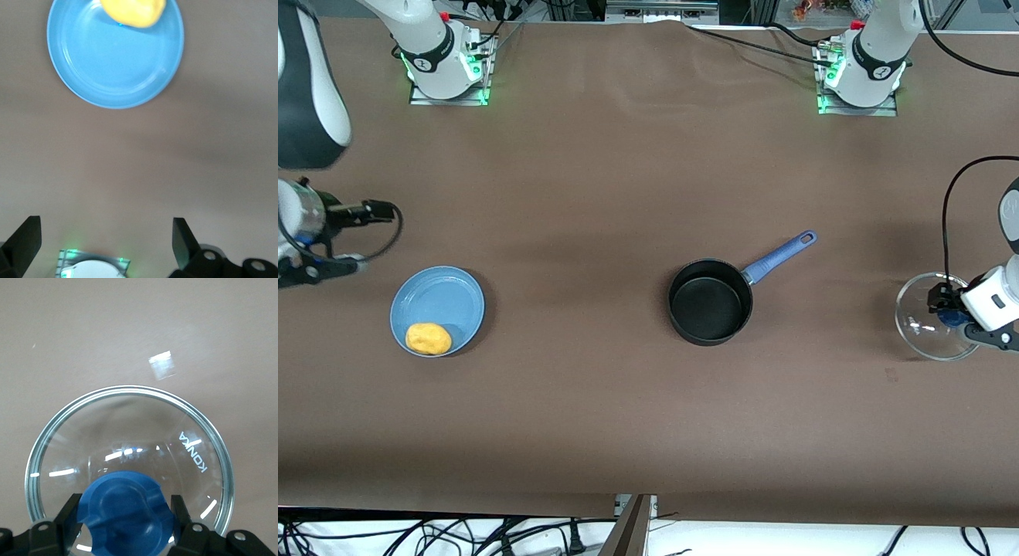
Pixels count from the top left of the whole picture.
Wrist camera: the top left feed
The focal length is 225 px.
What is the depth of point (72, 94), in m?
0.389
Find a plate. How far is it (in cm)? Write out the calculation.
Position in the image: (111, 63)
Endpoints: (50, 54), (182, 54)
Size in pixels = 182 - 50 = 132 px
Actual size: about 20.0 cm
Depth = focal length * actual size / size in pixels = 225 * 20.0 / 132 = 34.1 cm
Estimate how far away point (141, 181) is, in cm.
47.8
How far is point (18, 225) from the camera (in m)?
0.554
